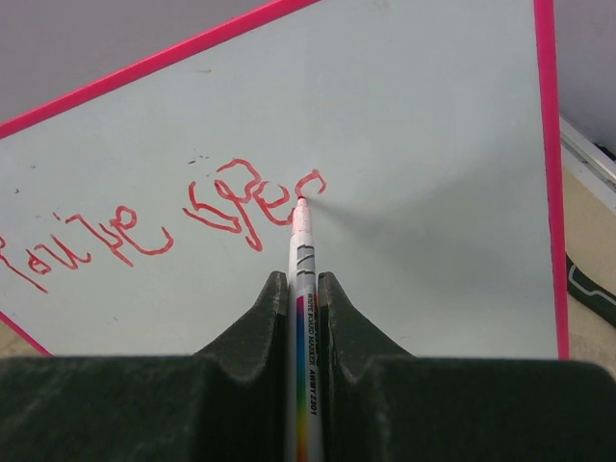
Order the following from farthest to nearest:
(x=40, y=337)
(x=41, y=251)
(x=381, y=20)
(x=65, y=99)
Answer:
(x=40, y=337)
(x=41, y=251)
(x=65, y=99)
(x=381, y=20)

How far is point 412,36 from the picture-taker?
0.15m

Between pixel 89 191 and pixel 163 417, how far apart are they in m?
0.21

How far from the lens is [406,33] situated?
0.15 metres

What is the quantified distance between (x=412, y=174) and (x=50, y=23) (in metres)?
0.51

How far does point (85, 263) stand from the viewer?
243mm

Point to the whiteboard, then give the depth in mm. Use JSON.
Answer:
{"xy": [432, 115], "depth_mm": 166}

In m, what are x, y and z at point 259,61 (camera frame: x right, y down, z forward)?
(-0.019, -0.066, 0.162)

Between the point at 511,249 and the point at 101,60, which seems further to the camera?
the point at 101,60

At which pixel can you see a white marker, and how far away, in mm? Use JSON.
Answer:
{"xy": [302, 245], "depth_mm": 147}

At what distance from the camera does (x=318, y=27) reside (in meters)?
0.15

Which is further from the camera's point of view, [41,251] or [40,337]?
[40,337]

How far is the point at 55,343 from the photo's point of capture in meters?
0.30

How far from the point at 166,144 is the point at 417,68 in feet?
0.37

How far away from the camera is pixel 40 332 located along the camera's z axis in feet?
0.96

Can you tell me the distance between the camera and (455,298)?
0.22 m

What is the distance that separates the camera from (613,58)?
0.32 metres

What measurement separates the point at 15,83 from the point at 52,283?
0.39 m

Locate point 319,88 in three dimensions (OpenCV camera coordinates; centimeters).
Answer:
(0.4, -5.6, 16.5)
